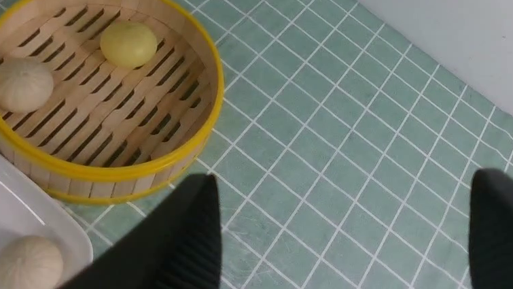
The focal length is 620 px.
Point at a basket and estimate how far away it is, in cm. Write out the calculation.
Location: (113, 137)
Edge pixels: (25, 173), (170, 1)
Apparent size = sqrt((170 - 25)**2 + (173 - 1)**2) = 225 px
Physical size ~ 23.1 cm
Distance from the camera = focal length * physical size / apparent size = 620 * 23.1 / 225 = 63.7 cm
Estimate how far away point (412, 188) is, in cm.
73.5
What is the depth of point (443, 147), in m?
0.79
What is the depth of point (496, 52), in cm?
82.1
